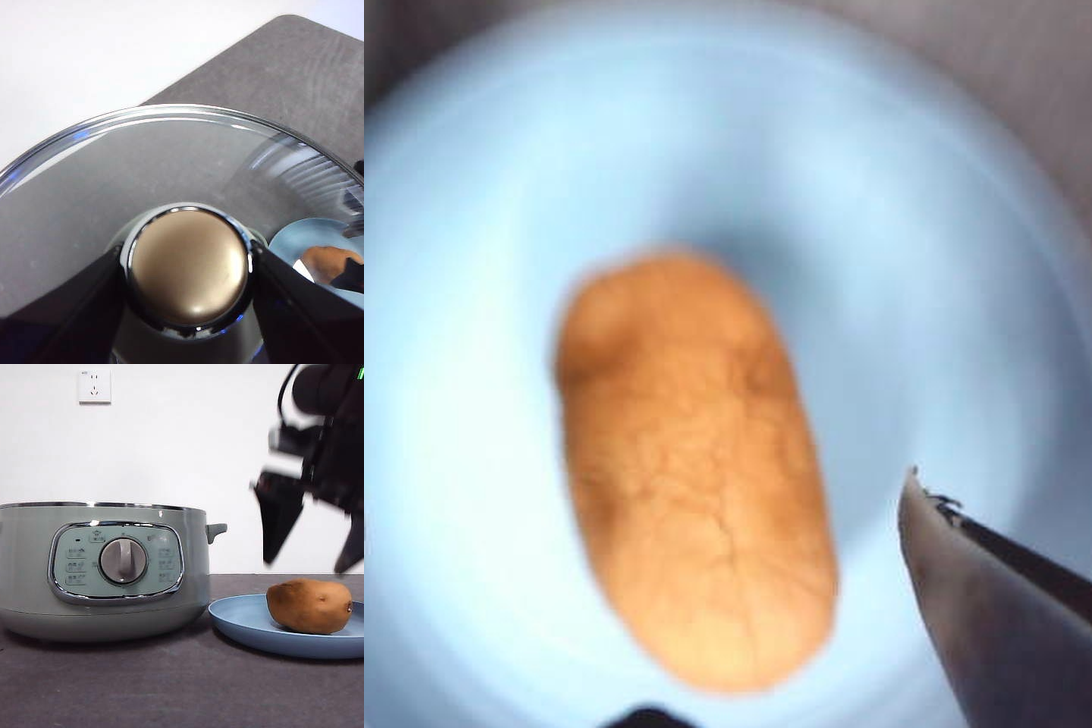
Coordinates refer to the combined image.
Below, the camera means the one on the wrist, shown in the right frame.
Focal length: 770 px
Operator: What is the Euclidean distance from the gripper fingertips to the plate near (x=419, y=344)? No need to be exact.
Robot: 10 cm
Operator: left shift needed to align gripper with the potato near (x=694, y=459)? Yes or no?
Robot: No
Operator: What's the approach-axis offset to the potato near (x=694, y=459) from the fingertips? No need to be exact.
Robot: 2 cm
